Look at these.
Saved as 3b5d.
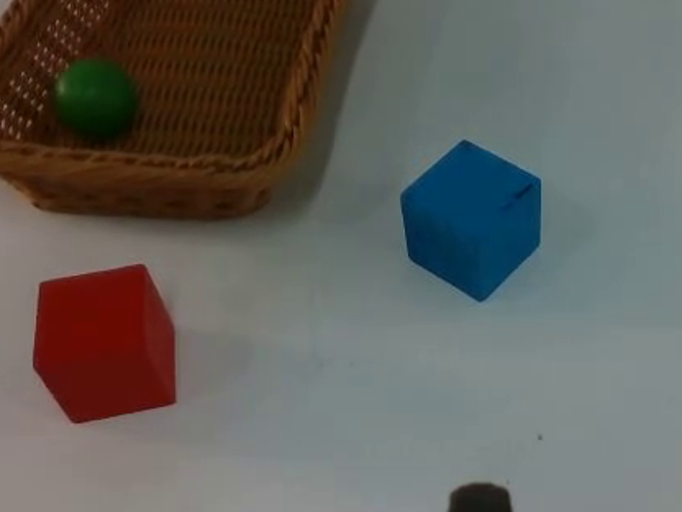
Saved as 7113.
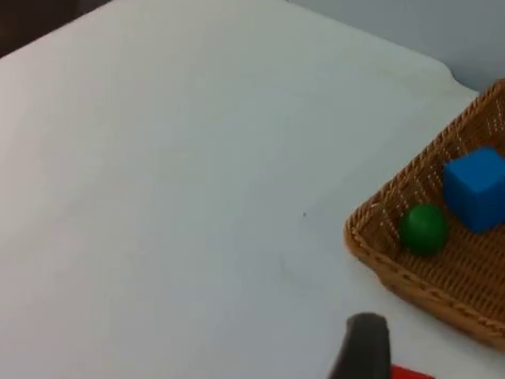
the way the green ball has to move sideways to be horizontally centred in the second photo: left.
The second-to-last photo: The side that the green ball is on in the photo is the left.
